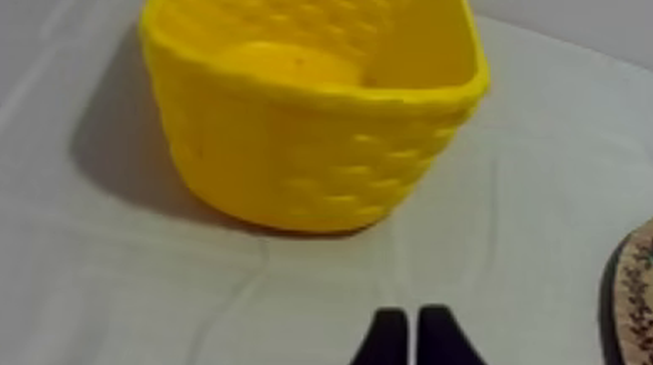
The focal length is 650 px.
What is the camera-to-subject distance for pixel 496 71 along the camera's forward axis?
60.5cm

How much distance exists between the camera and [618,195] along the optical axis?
0.493 m

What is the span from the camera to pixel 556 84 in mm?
615

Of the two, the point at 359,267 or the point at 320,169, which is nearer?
the point at 320,169

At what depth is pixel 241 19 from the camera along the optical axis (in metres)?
0.498

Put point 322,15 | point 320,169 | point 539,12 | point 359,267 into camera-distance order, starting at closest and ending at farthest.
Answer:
point 320,169 → point 359,267 → point 322,15 → point 539,12

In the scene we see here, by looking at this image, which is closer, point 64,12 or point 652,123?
point 64,12

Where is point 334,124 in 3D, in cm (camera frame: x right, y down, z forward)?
(0.4, -2.8, 31.4)

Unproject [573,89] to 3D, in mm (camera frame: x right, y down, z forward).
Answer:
(248, -96, 618)

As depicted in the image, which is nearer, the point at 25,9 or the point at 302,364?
the point at 302,364

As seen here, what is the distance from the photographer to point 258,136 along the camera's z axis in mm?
322

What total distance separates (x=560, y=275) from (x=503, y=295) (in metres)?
0.052

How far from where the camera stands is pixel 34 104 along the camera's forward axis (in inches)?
16.69

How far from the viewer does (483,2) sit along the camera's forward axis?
0.683 metres

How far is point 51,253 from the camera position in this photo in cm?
33.5

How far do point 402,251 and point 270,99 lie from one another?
14.2 centimetres

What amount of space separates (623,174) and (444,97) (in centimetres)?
28.4

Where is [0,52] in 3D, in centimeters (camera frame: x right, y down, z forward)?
(-26.1, -10.4, 46.2)

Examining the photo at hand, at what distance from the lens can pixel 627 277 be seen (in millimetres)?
398

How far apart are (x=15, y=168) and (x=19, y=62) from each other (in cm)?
12.3

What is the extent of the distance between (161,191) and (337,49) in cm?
20.5

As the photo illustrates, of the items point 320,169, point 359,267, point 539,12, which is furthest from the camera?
point 539,12

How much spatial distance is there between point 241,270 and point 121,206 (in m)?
0.084
